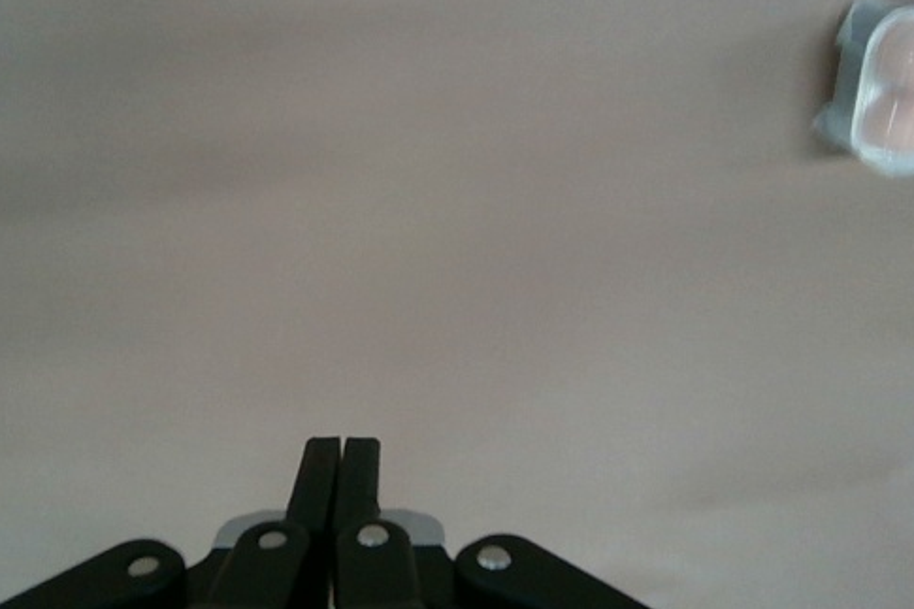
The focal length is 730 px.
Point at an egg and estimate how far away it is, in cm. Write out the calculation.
Location: (901, 121)
Opposite edges: (901, 93), (901, 151)
Apparent size = 151 - 93 = 58 px
Real size ~ 3.7 cm
Depth = focal length * real size / apparent size = 730 * 3.7 / 58 = 46.6 cm
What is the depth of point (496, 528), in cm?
64.8
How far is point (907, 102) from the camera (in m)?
0.45
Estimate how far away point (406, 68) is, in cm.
46.0
